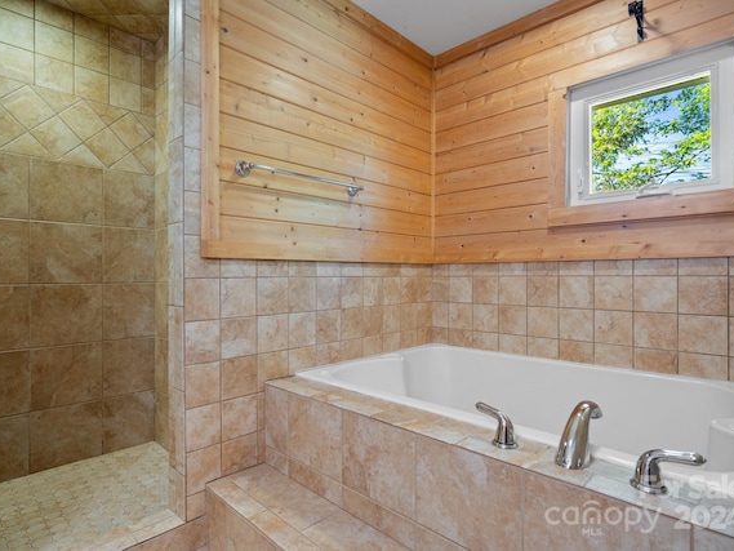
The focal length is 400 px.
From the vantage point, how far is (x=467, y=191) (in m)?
2.62

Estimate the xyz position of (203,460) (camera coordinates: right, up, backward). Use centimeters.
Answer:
(-63, -71, -155)

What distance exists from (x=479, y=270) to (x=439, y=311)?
1.30ft

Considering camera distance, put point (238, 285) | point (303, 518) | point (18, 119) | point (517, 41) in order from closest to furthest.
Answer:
point (303, 518)
point (238, 285)
point (18, 119)
point (517, 41)

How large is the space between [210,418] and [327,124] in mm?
1506

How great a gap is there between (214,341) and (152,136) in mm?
1593

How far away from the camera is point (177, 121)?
5.10 ft

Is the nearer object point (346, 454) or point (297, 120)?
point (346, 454)

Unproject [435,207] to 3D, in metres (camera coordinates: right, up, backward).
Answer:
(0.47, 0.47, -2.79)

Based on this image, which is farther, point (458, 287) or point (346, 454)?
point (458, 287)

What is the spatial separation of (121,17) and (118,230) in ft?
3.84

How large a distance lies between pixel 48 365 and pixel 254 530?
5.19ft

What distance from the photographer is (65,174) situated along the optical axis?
2129 mm

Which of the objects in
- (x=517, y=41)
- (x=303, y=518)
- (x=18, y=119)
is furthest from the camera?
(x=517, y=41)

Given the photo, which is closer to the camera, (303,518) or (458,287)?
(303,518)

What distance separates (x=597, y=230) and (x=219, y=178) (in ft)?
6.02

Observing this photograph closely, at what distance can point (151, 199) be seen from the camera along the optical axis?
246 cm

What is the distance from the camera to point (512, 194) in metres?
2.39

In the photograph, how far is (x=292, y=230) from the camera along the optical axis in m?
1.92

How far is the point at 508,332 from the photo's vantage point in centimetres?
241

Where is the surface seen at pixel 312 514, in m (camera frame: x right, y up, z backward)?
(-0.18, -0.79, -1.33)

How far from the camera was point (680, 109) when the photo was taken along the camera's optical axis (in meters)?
1.92

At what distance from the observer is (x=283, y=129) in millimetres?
1883
